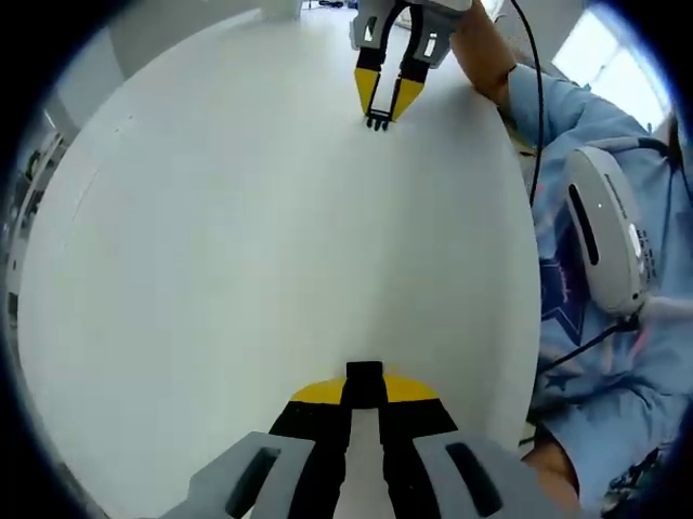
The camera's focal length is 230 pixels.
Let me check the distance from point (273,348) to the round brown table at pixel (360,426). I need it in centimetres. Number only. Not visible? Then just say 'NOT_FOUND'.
NOT_FOUND
